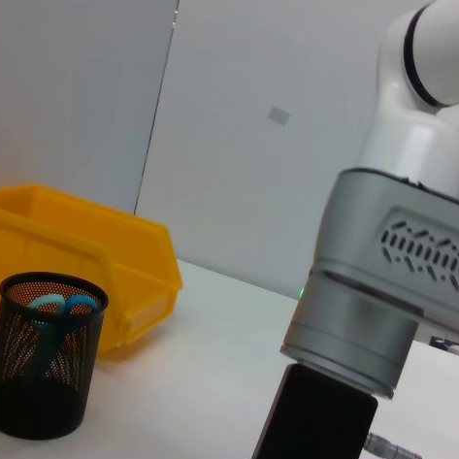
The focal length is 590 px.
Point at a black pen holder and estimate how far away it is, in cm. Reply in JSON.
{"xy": [41, 373], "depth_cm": 43.6}
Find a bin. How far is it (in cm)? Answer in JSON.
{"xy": [63, 252], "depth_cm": 55.9}
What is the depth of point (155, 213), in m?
0.982
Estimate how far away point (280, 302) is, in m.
0.877
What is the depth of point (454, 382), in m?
0.733
